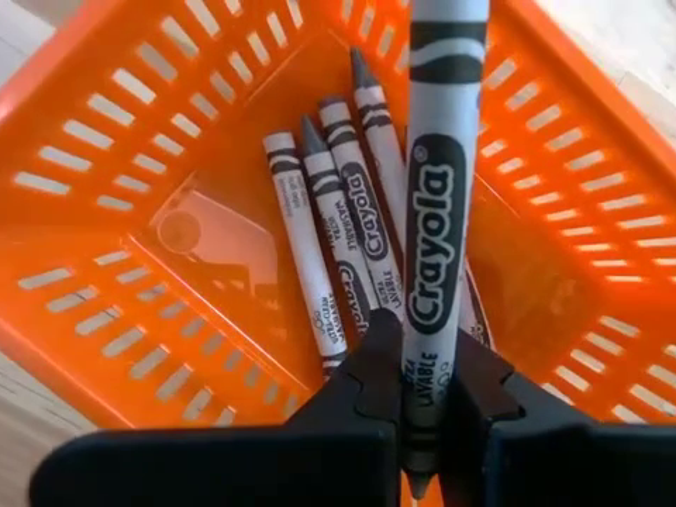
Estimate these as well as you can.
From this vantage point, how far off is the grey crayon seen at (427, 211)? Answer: 5.9 centimetres
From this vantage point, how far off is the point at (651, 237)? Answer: 10.6 centimetres
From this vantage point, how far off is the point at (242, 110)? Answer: 13.6 centimetres
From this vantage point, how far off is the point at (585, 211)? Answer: 11.8 centimetres
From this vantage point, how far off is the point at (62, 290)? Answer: 10.3 centimetres
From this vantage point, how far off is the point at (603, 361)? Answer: 12.9 centimetres
